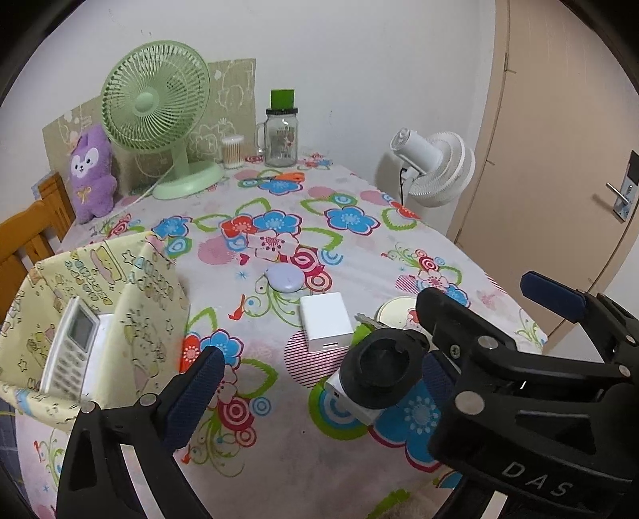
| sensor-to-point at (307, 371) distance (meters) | 0.20 |
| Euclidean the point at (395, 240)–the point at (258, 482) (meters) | 0.32 |
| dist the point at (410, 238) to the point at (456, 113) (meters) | 0.91 |
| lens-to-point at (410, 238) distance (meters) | 0.34 |
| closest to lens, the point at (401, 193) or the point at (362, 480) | point at (362, 480) |
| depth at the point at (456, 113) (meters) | 0.77 |
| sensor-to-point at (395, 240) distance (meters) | 0.33 |
